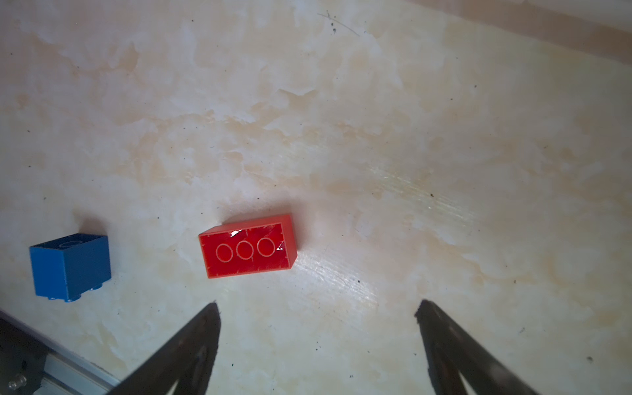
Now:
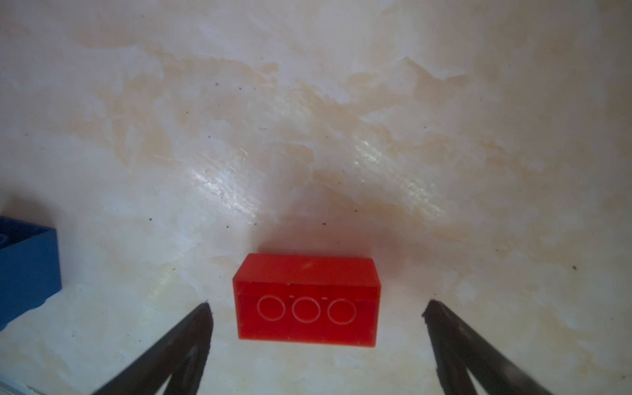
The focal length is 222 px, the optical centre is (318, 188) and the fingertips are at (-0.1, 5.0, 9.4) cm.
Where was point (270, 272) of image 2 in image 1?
[221, 228]
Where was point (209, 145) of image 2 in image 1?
[185, 163]
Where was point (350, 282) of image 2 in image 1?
[266, 224]
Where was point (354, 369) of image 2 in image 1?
[304, 310]
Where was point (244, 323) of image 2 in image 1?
[210, 266]
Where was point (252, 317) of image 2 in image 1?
[214, 261]
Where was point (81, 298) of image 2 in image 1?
[122, 282]
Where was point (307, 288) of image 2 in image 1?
[242, 233]
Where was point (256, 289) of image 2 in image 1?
[213, 240]
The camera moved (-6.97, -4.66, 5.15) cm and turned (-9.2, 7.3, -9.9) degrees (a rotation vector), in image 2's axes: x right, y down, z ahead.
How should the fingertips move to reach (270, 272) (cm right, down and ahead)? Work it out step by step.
In image 1: (221, 228)
Lens distortion: small
Corrected for the turn = (221, 228) rotated by (9.2, -7.3, 9.9) degrees = (184, 173)
Disparity in y = 173 - 272 = -99 px
Pixels from centre = 173 - 188 = -15 px
Depth = (focal length * move down - pixels from centre * move ahead) / disparity = (222 * (-4.66) - (-15) * 5.15) / (-99) = (-1034.52 - (-77.25)) / (-99) = -957.27 / (-99) = 9.7 cm
Right of the camera ≈ -2.1 cm
Down from the camera ≈ 3.4 cm
From the fingertips = (right, down, depth) - fingertips = (-2.1, 3.4, 9.7) - (-0.1, 5.0, 9.4) = (-2.0, -1.6, 0.3) cm
Between the fingers? maybe
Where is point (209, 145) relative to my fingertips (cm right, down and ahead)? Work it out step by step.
In image 1: (185, 163)
Lens distortion: small
Corrected for the turn = (185, 163) rotated by (9.2, -7.3, 9.9) degrees = (147, 93)
Disparity in x = 147 - 209 = -62 px
Pixels from centre = 147 - 318 = -171 px
Depth = (focal length * move right - pixels from centre * move ahead) / disparity = (222 * (-6.97) - (-171) * 5.15) / (-62) = (-1547.34 - (-880.65)) / (-62) = -666.69 / (-62) = 10.8 cm
Right of the camera = (x - centre x) * depth / focal length = (209 - 318) * 10.8 / 222 = -5.3 cm
Down from the camera = (y - centre y) * depth / focal length = (145 - 188) * 10.8 / 222 = -2.1 cm
From the fingertips = (right, down, depth) - fingertips = (-5.3, -2.1, 10.8) - (-0.1, 5.0, 9.4) = (-5.2, -7.1, 1.4) cm
Between the fingers? no
